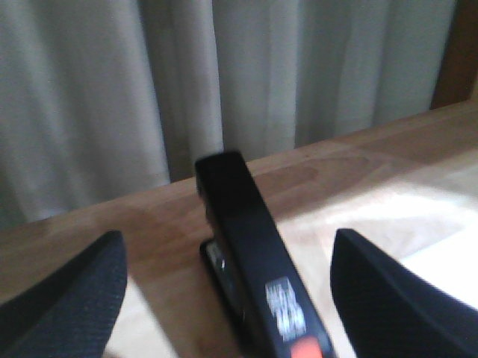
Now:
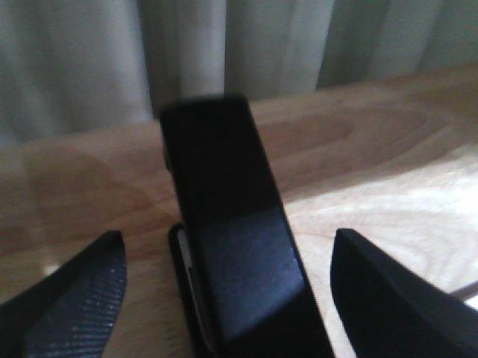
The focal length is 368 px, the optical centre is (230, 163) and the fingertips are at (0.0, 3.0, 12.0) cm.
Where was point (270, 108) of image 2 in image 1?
[259, 165]
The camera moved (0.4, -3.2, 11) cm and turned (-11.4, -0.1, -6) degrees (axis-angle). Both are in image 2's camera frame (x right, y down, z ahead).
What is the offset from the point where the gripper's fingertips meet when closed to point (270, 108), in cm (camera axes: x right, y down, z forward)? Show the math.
Same point in image 1: (259, 165)
Lens distortion: small
With the camera's turn undone = (259, 165) rotated by (11.4, 0.1, 6) degrees = (264, 94)
Shift in y = 94 - 108 = -14 px
Pixels from centre = 94 - 163 = -69 px
Depth = (focal length × move down - pixels from centre × move ahead) / shift = (368 × (-3.2) - (-69) × 11) / (-14) = (-1177.6 - (-759)) / (-14) = -418.6 / (-14) = 29.9 cm
Right of the camera = (x - centre x) × depth / focal length = (270 - 230) × 29.9 / 368 = 3.2 cm
Down from the camera = (y - centre y) × depth / focal length = (108 - 163) × 29.9 / 368 = -4.5 cm
Offset = (right, down, depth) - fingertips = (3.2, -4.5, 29.9) - (0.0, 3.0, 12.0) = (3.2, -7.5, 17.9) cm
Would the fingertips close on that exact spot? no
